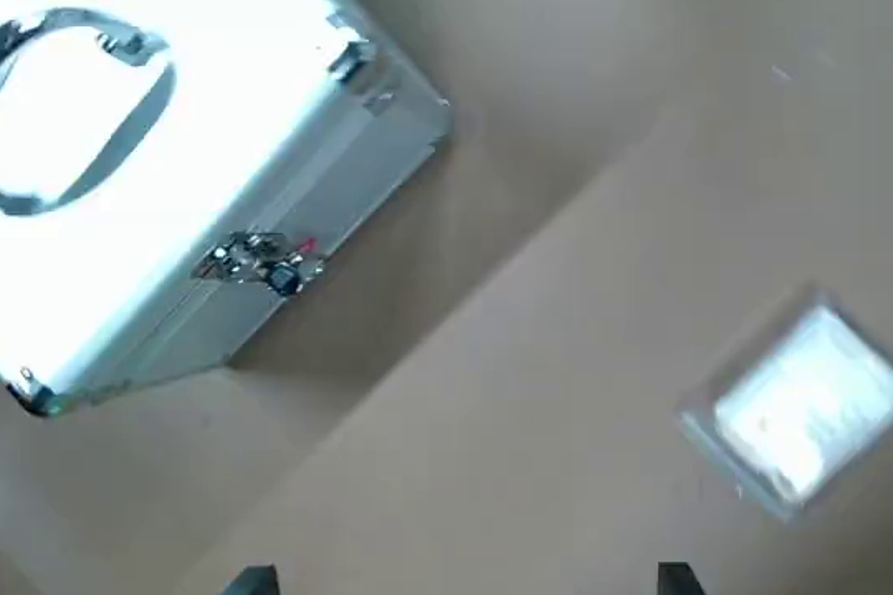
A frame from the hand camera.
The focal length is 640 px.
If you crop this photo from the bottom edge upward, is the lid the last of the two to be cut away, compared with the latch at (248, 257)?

Yes

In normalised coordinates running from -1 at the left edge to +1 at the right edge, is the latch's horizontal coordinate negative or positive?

Negative

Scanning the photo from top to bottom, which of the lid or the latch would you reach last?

The latch

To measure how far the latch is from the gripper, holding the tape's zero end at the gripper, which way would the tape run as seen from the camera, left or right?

Left

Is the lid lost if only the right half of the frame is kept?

Yes

